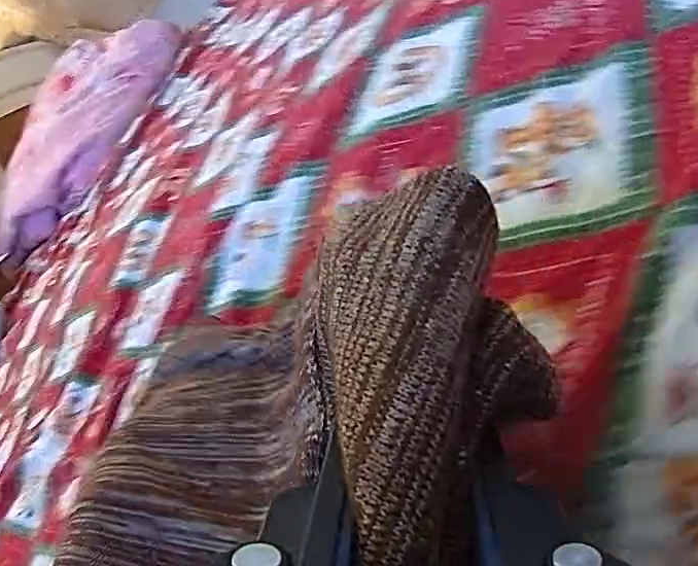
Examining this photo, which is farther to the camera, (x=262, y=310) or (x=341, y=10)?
(x=341, y=10)

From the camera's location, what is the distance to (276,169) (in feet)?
1.336

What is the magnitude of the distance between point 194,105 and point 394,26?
510 mm

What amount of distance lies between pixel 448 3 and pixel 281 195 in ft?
0.531

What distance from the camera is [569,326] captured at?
0.605ft

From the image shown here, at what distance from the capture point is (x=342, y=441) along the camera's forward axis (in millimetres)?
96

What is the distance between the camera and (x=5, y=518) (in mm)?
495

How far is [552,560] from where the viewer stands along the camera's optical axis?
0.069 m

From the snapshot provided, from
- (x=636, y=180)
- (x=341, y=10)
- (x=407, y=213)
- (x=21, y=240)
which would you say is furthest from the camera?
(x=21, y=240)

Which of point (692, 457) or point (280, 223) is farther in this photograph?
point (280, 223)

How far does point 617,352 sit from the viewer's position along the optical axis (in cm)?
16.6

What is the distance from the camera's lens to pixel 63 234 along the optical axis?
107.6 centimetres

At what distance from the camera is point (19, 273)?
1.243m

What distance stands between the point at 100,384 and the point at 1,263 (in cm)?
81.2

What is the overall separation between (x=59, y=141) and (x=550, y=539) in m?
1.364

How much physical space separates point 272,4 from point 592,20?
0.728 m

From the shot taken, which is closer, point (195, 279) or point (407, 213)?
point (407, 213)

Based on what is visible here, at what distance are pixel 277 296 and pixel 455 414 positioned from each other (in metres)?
0.239

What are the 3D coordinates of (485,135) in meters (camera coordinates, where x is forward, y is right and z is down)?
(0.271, 0.060, -0.066)

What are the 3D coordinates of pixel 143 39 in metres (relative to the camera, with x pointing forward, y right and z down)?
(1.371, -0.498, -0.571)

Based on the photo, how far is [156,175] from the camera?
2.399 ft

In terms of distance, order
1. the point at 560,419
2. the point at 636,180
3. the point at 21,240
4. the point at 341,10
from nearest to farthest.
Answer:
the point at 560,419
the point at 636,180
the point at 341,10
the point at 21,240

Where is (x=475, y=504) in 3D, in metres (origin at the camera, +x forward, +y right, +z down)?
(0.086, 0.018, 0.032)
